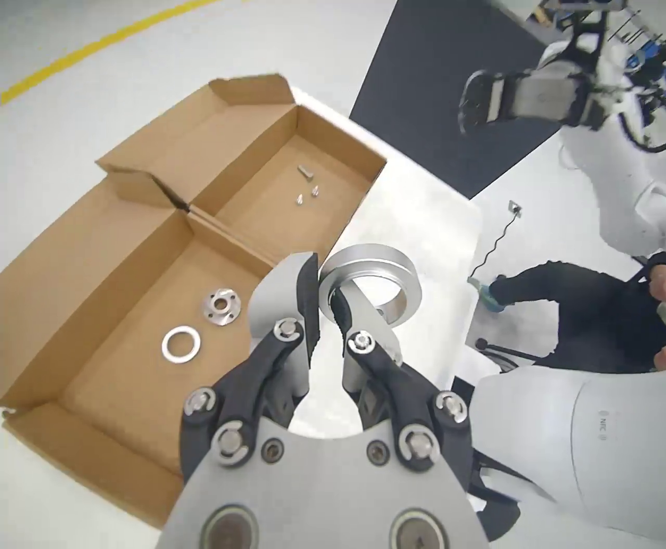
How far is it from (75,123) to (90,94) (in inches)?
8.54

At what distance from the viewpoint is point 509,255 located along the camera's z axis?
64.26 inches

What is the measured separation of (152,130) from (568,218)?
9.530 feet

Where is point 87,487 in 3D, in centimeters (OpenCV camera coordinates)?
(-24.7, 21.8, 22.8)

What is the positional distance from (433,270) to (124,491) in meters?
0.576

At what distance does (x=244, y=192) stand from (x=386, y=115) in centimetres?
99.4

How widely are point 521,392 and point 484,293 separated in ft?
3.461

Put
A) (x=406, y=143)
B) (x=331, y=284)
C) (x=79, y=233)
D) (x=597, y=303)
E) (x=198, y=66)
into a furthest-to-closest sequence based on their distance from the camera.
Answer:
1. (x=198, y=66)
2. (x=406, y=143)
3. (x=597, y=303)
4. (x=79, y=233)
5. (x=331, y=284)

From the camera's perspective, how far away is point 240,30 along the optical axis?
1.686m

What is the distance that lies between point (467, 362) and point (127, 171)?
3.466 feet

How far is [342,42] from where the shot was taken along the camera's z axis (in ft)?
6.599

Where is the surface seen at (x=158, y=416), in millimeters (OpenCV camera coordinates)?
(-221, 183, 317)

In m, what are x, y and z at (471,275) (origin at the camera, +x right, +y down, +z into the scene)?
(0.875, -0.014, 1.469)

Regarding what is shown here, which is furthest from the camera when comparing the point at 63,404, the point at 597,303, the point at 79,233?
the point at 597,303

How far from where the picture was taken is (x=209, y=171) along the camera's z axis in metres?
0.395

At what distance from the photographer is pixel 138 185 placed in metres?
0.371

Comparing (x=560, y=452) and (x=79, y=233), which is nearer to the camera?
(x=560, y=452)

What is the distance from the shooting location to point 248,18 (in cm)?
175.8

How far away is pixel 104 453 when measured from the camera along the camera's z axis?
0.879 ft

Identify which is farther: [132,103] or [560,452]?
[132,103]

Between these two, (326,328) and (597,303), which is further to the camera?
(597,303)

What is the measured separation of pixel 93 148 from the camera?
1.112 m

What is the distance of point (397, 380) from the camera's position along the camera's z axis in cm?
7.7
